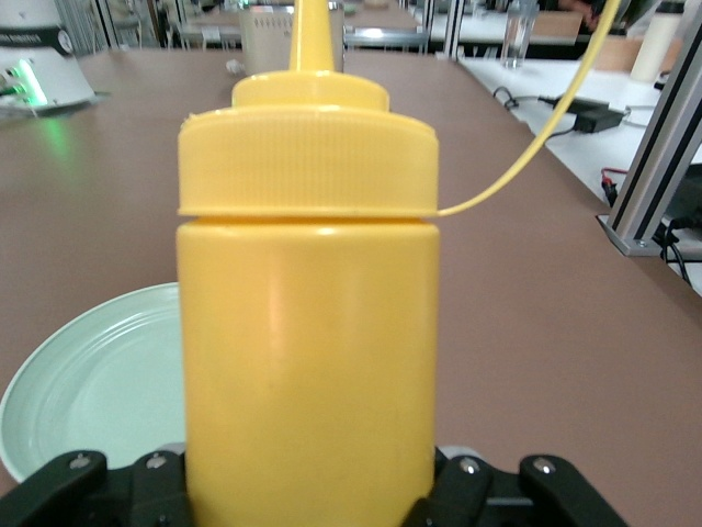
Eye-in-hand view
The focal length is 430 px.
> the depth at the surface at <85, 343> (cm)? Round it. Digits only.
34
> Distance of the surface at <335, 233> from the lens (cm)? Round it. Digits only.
8
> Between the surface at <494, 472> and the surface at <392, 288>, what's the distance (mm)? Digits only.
60
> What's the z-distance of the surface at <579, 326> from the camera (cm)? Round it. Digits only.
39
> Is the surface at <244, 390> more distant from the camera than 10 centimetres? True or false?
False
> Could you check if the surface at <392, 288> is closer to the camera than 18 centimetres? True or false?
True
